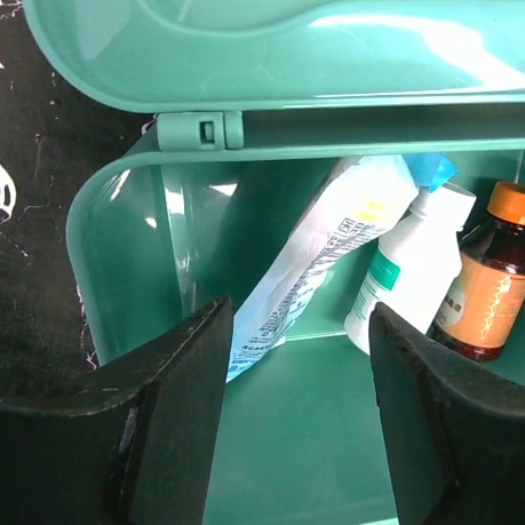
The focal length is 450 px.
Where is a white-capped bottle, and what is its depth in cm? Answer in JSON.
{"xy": [415, 267], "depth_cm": 22.8}
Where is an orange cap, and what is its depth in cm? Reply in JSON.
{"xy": [516, 204], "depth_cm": 23.2}
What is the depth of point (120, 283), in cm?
14.9
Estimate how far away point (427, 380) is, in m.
0.082
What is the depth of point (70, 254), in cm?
11.5
